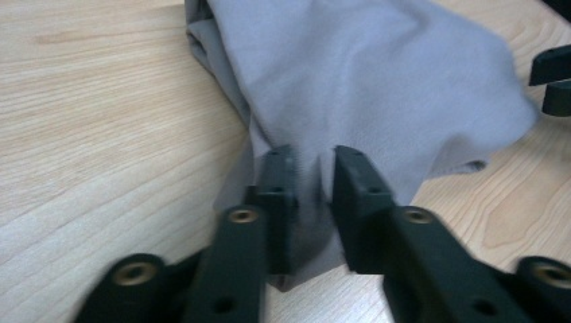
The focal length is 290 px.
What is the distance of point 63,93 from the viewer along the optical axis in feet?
0.485

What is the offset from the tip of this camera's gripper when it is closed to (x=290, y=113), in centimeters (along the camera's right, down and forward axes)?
(-0.7, -3.0, 2.2)

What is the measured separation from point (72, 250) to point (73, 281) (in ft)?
0.040

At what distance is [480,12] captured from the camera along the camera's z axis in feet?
1.032

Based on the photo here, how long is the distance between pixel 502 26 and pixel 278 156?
350 mm

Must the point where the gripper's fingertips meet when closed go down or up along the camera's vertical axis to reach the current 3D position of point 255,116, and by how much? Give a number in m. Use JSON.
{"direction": "up", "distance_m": 0.029}

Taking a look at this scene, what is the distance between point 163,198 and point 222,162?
0.110 ft

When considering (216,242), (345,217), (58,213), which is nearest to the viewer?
(216,242)

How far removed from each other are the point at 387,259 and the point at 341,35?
0.474ft

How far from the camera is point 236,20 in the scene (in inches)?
6.83

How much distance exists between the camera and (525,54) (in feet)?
0.967

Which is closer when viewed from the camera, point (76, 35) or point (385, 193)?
point (385, 193)

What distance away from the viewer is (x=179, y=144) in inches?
5.91

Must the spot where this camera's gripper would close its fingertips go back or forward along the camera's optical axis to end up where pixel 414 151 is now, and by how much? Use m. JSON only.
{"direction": "forward", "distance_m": 0.023}

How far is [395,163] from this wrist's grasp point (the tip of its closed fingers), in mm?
44

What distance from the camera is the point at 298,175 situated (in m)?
0.111

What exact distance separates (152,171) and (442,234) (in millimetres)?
125

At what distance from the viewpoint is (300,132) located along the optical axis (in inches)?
4.92

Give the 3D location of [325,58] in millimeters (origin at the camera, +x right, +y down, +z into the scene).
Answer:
(22, -58, 164)

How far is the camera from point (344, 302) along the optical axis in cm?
13.3

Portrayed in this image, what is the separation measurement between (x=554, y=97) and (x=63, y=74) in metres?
0.286

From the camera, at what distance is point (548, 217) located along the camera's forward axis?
7.51 inches

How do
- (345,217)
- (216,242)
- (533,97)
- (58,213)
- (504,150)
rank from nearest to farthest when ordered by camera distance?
(216,242), (345,217), (58,213), (504,150), (533,97)

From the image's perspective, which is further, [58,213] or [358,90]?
[358,90]

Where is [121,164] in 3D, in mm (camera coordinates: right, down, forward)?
(-78, 1, 138)

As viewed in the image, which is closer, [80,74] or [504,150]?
[80,74]

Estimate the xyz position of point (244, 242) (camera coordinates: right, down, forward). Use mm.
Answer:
(-9, 18, 63)
